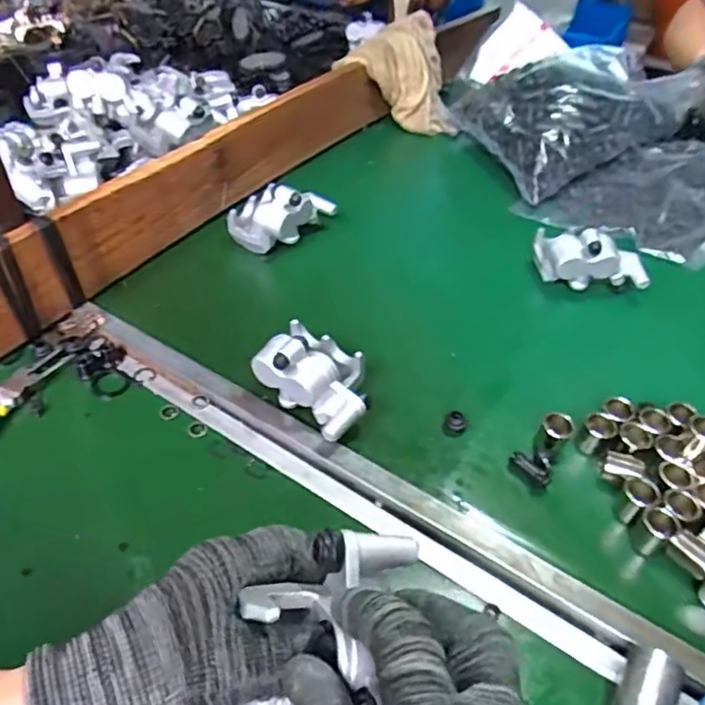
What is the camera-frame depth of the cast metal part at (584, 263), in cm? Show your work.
Edges: (533, 260), (640, 258)
Actual size across the view: about 10.7 cm
Size in the image = sqrt((640 - 533)^2 + (260 - 258)^2) = 107 px
Focal length: about 620 px
Distance = focal length * actual size / size in the image = 620 * 10.7 / 107 = 62.0 cm
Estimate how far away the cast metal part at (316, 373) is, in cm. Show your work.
Edges: (268, 340), (365, 413)
Actual size across the view: about 9.7 cm
Size in the image = sqrt((365 - 268)^2 + (413 - 340)^2) = 121 px
Distance = focal length * actual size / size in the image = 620 * 9.7 / 121 = 49.7 cm
